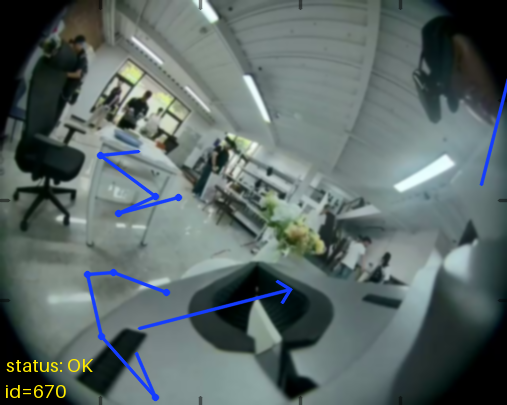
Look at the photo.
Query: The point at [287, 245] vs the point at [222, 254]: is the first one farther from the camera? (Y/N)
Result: N.
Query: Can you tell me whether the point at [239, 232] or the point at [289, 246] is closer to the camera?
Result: The point at [289, 246].
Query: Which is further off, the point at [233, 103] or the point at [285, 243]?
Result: The point at [233, 103].
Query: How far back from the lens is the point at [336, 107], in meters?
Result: 1.37 m.
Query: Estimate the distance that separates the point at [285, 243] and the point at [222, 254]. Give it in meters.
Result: 1.46 m.
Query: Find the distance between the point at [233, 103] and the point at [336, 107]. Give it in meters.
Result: 2.77 m.
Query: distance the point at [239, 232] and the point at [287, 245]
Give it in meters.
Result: 2.40 m.
